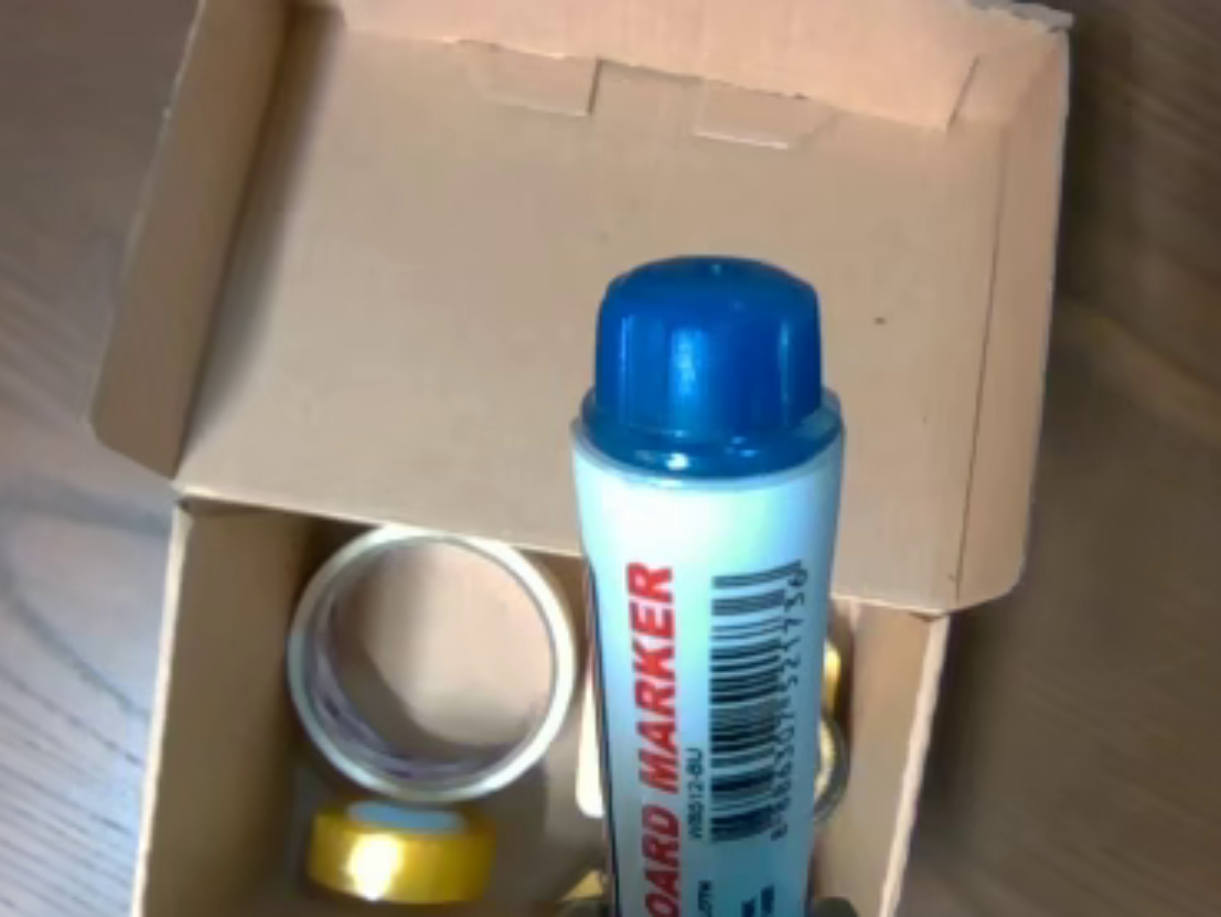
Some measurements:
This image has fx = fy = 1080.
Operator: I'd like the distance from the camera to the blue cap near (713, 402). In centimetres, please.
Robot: about 5.6 centimetres
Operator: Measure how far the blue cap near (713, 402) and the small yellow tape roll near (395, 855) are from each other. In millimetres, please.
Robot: about 294 millimetres
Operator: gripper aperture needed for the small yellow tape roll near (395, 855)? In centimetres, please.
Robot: about 2.8 centimetres
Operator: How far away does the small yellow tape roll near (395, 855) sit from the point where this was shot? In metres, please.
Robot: about 0.321 metres
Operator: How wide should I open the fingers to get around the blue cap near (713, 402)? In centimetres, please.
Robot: about 1.2 centimetres
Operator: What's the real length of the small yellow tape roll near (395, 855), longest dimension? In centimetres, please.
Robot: about 5.5 centimetres
